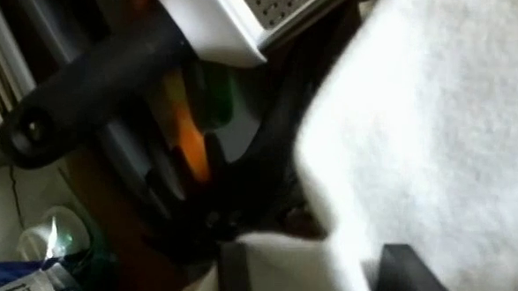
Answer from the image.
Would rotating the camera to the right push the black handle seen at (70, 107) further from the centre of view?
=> Yes.
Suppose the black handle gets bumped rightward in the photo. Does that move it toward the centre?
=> Yes.
